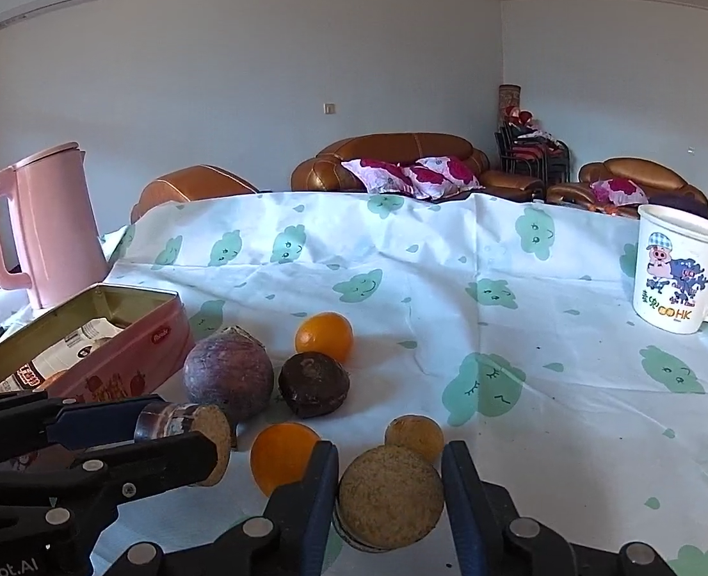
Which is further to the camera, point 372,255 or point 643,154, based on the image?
point 643,154

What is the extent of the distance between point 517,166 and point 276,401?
416.8 centimetres

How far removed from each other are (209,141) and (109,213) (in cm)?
79.9

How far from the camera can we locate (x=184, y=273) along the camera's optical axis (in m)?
0.46

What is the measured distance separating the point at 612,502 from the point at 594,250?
30.5cm

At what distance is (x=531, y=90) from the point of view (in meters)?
3.86

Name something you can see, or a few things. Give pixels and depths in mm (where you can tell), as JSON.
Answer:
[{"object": "pink kettle", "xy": [42, 229]}, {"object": "white cloth", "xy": [574, 391], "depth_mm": 203}, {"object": "cartoon mug", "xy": [680, 268], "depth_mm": 237}]

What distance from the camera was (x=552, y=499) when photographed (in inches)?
5.37

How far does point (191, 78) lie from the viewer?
86.18 inches

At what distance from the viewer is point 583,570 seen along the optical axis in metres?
0.05

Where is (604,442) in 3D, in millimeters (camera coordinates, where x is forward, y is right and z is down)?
(162, 130, 76)

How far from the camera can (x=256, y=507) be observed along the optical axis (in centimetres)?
15.1

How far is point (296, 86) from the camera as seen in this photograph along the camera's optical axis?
267.9cm

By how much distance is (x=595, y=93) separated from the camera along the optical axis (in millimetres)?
3269

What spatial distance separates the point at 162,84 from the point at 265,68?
759 millimetres

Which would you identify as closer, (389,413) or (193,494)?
(193,494)

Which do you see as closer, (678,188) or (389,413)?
(389,413)

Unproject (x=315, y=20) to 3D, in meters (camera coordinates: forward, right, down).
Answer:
(2.575, -0.347, -2.134)
